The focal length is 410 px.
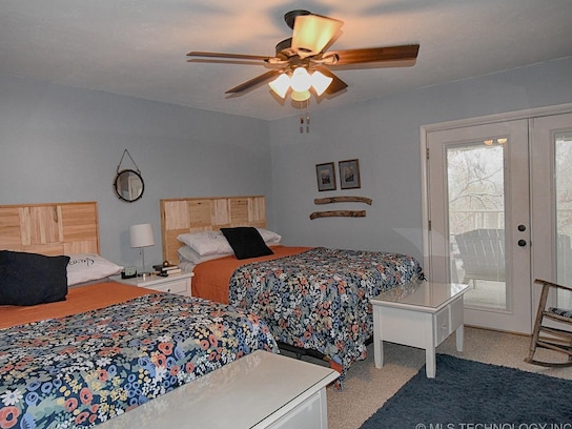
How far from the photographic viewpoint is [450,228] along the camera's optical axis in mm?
4196

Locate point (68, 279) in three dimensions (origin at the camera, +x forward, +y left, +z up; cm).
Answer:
(292, 158, -47)

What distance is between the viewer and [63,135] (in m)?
3.46

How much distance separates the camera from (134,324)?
2.05 m

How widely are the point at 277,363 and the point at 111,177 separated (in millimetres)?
2712

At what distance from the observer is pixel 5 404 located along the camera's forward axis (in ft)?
4.33

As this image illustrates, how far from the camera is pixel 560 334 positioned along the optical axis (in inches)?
116

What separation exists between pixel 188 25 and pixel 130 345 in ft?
6.02

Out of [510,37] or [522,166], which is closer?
[510,37]

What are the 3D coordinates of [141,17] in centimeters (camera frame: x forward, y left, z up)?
(230, 82, 112)

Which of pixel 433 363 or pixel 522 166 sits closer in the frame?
pixel 433 363

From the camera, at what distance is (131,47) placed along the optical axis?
274 cm

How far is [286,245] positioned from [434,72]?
2755 millimetres

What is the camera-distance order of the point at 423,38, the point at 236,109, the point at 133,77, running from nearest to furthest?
the point at 423,38
the point at 133,77
the point at 236,109

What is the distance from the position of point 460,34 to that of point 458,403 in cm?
238

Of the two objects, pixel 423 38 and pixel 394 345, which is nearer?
pixel 423 38

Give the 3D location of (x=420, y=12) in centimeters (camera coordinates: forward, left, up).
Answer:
(243, -78, 118)

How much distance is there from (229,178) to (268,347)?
302 centimetres

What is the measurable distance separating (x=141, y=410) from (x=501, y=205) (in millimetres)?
3581

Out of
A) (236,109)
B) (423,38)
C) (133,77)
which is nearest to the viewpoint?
(423,38)

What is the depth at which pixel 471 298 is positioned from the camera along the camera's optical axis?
4.12 m

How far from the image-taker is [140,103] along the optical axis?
4.03 meters

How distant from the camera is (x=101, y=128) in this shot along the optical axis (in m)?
3.73
